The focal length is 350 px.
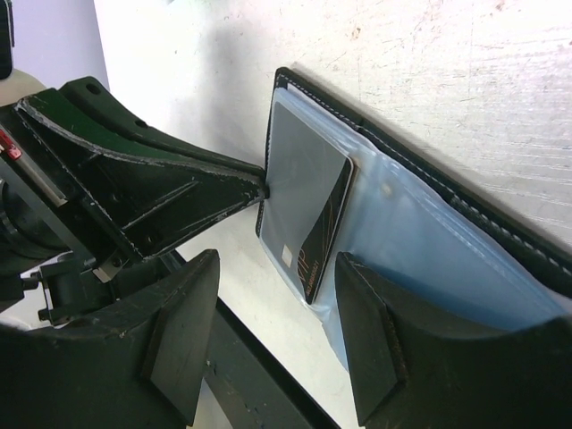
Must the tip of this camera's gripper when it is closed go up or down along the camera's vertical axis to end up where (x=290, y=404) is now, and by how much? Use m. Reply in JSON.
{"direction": "down", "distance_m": 0.112}

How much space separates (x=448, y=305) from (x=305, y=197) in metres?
0.07

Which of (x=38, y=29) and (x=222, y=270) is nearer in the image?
(x=222, y=270)

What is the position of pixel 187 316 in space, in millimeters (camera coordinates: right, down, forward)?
(-27, 29, 99)

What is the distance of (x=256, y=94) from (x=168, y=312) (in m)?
0.14

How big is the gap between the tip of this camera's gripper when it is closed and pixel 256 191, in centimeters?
4.8

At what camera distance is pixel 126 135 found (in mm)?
188

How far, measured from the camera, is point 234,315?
1.033ft

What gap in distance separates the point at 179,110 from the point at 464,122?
0.879 feet

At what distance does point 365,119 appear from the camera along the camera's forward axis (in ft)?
0.43

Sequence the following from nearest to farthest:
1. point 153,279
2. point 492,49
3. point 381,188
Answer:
point 492,49, point 381,188, point 153,279

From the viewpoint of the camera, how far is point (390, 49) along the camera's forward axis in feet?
0.38

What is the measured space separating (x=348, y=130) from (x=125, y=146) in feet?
0.37

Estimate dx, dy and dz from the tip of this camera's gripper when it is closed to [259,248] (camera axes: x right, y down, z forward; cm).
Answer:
(-1.3, 0.5, 8.2)

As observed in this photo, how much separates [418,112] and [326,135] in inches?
1.49

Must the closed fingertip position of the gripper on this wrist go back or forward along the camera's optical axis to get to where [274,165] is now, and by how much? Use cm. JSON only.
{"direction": "forward", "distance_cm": 2.9}

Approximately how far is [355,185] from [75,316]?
1.415ft

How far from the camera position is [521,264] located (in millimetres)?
89

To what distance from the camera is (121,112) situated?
0.20 meters

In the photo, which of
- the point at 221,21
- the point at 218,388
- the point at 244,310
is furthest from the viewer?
the point at 218,388

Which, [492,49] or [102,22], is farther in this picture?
[102,22]

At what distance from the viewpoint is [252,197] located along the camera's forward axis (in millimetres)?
186

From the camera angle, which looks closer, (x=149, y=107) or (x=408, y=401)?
(x=408, y=401)

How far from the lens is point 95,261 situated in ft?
0.61

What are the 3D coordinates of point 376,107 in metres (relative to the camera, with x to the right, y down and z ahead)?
(0.033, -0.038, 0.126)

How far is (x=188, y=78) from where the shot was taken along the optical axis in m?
0.28

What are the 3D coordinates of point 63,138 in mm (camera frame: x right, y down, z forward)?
(-109, -37, 173)
